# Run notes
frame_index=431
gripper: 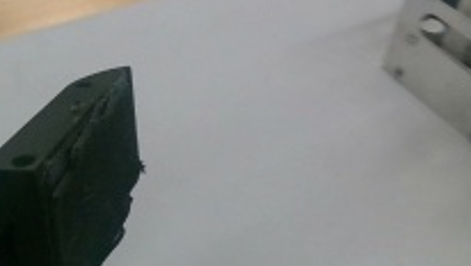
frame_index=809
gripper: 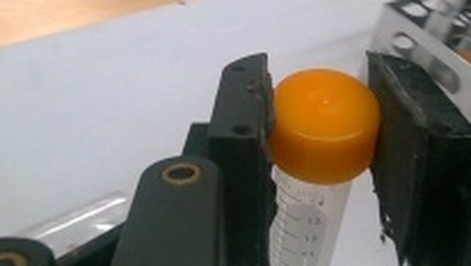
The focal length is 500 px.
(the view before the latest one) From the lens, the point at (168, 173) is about 28.6 cm away.
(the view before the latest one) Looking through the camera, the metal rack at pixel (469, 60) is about 29.9 cm away.
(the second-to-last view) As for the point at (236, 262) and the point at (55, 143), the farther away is the point at (236, 262).
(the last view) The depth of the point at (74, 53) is 39.0 cm.
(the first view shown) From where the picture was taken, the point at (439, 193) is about 28.8 cm away.
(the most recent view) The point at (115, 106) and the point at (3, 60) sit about 9.5 cm from each other.
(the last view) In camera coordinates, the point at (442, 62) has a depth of 34.3 cm.
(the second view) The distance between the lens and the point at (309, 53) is 43.0 cm.
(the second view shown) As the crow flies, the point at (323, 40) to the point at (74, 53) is 21.5 cm.
